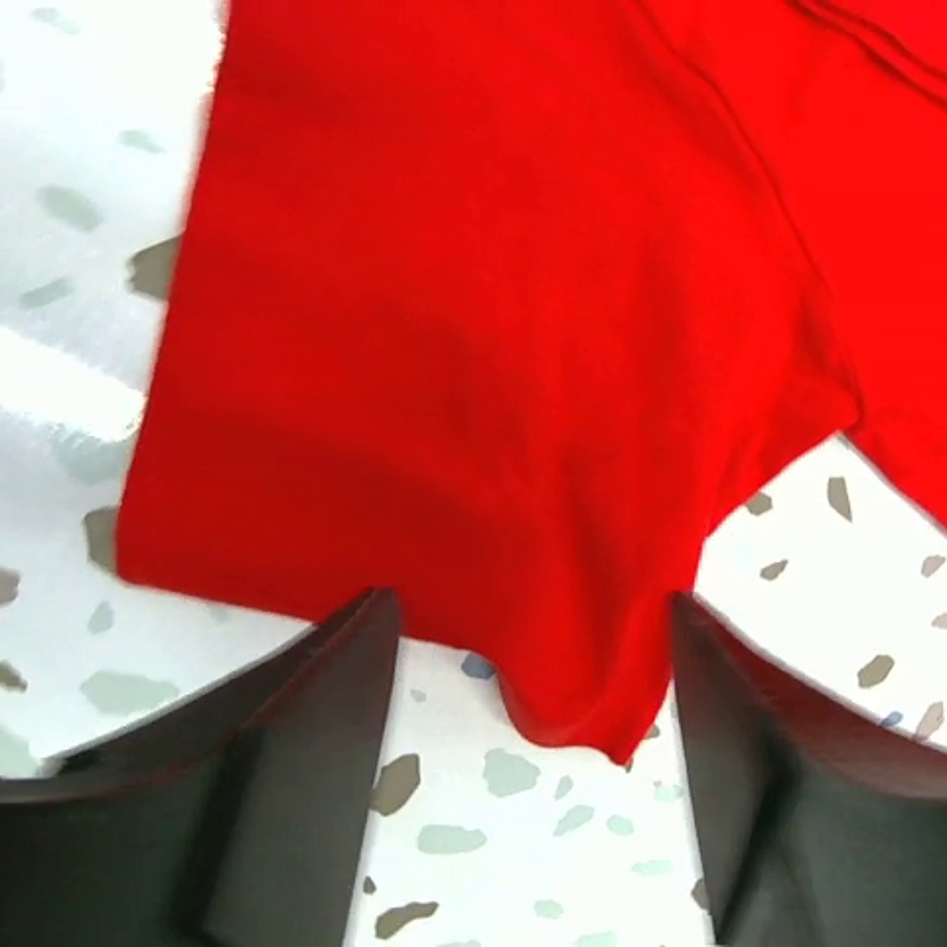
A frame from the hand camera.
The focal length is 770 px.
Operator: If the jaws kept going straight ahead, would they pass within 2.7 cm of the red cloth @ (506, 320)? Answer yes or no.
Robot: Yes.
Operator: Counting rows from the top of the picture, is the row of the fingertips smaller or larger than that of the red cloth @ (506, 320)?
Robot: Larger.
